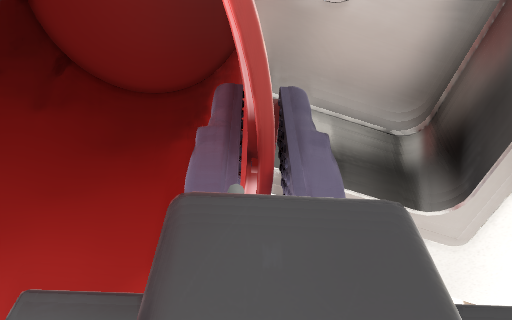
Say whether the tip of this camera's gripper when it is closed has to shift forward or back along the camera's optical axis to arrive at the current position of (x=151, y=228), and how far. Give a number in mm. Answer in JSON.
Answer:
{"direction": "forward", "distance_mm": 75}

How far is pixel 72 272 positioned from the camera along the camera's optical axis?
23.7cm

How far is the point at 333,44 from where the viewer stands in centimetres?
57.2

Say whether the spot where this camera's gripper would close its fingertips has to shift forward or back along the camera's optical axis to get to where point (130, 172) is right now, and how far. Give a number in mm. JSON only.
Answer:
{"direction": "forward", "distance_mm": 136}

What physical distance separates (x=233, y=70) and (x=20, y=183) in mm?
176

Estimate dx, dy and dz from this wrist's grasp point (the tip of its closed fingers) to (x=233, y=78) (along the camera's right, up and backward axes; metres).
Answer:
(-0.019, 0.037, -0.132)

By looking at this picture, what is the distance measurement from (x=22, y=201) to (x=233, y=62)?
0.618 feet

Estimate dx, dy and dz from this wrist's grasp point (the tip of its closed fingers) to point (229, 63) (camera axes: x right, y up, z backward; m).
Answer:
(-0.025, 0.060, -0.181)

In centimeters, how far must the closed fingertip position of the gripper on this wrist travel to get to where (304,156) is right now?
5.6

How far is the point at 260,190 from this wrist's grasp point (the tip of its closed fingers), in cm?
6.1

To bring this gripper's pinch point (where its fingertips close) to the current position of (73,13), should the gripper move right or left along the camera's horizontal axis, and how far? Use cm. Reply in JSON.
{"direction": "left", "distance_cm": 16.6}

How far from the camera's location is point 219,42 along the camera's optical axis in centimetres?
35.9

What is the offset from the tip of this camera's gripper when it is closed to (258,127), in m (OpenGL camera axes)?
(-0.001, -0.015, 0.063)

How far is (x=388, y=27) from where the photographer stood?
0.55 metres

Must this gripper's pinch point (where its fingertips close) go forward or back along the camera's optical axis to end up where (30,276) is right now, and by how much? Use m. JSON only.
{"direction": "forward", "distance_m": 0.070}

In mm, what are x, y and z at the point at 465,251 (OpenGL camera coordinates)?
(280, -122, -534)

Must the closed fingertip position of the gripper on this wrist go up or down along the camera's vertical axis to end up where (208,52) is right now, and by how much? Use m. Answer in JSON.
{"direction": "up", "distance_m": 0.075}

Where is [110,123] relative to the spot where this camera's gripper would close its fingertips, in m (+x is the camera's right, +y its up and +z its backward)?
(-0.130, 0.009, -0.187)

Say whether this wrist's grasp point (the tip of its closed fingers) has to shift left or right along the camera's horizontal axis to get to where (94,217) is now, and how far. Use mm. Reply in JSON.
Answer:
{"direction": "left", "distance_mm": 111}

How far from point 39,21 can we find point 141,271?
277 millimetres
